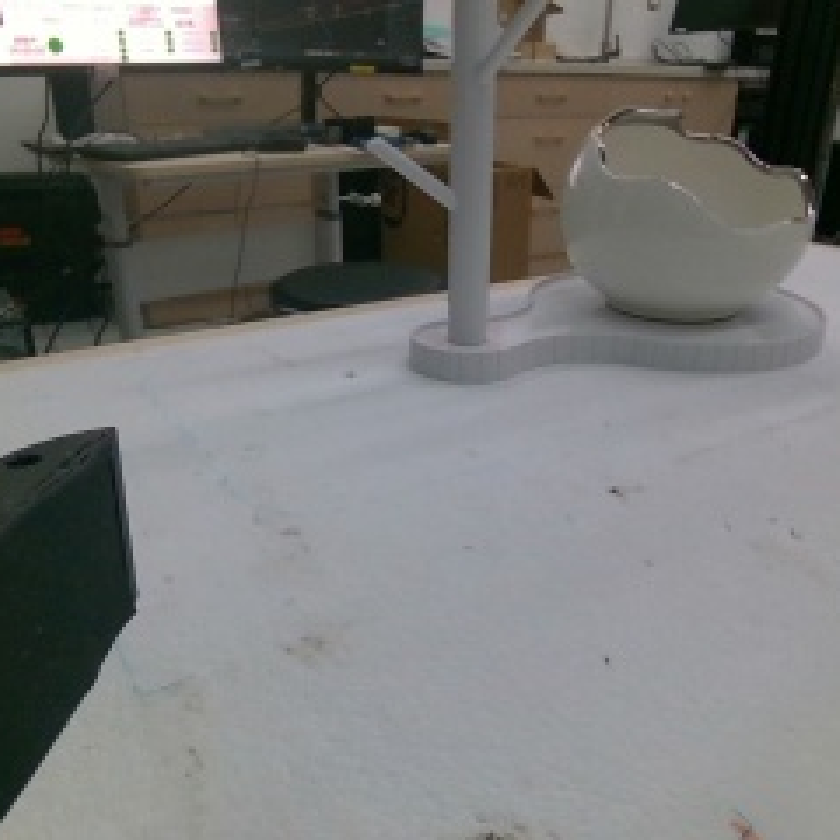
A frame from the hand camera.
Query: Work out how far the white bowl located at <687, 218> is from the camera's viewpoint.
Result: Looks like 37.0 centimetres.
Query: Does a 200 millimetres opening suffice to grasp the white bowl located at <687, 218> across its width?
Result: Yes.
